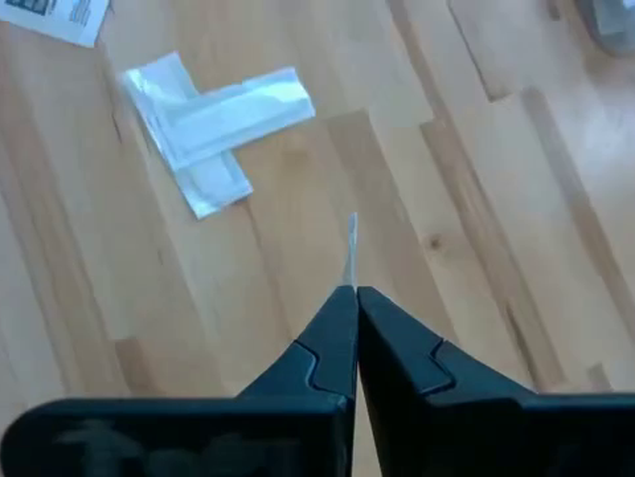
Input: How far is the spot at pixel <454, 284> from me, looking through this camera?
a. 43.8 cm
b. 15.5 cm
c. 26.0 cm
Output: c. 26.0 cm
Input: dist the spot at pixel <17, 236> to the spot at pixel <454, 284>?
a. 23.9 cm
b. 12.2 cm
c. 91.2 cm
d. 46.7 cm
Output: a. 23.9 cm
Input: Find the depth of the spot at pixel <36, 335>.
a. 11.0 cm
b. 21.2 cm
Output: b. 21.2 cm
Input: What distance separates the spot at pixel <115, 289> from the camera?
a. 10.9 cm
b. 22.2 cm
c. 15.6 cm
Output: b. 22.2 cm
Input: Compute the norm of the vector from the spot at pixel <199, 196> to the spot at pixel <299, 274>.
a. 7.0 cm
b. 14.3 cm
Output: a. 7.0 cm
